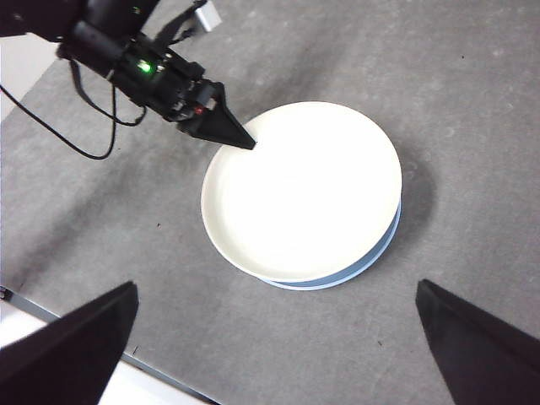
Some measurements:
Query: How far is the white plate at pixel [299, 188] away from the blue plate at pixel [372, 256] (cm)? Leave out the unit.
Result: 10.6
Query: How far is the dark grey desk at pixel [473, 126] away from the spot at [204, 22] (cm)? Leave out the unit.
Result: 32.1
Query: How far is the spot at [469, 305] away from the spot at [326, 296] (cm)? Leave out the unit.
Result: 30.0
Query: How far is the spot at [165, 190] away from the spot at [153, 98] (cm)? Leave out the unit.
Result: 19.1
